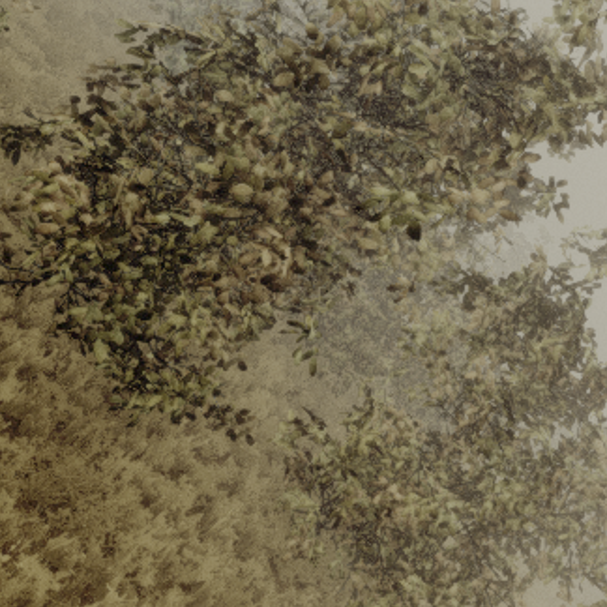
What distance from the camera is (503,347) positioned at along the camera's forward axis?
6393 millimetres

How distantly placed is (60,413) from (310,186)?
391 centimetres

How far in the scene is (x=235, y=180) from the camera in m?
5.65

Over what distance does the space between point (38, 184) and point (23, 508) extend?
304 cm

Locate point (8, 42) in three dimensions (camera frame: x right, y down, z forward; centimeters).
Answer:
(-507, -466, 1146)

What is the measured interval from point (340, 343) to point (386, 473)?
472cm

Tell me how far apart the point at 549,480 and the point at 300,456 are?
304 centimetres

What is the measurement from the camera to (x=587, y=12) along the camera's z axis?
3.70 metres

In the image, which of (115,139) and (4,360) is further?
(4,360)

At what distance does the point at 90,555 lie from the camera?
6.23 metres

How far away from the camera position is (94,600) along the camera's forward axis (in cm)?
623

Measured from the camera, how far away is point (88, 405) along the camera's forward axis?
7573 millimetres

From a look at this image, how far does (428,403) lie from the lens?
6401 mm

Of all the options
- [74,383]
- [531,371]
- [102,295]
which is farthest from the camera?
[74,383]

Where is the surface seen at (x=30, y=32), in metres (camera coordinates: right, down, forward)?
(-5.01, -5.17, 12.20)

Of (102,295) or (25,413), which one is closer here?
(102,295)

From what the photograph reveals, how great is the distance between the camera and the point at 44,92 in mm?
11171

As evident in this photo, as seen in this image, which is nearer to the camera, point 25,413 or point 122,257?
point 122,257

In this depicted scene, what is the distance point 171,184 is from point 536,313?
3.95 m

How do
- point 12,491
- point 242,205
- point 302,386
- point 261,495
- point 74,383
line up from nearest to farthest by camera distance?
point 242,205 → point 12,491 → point 74,383 → point 261,495 → point 302,386

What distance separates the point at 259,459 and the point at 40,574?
423 centimetres

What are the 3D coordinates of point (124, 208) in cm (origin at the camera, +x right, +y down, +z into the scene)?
(-132, -74, 490)

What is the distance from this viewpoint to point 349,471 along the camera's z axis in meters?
6.48
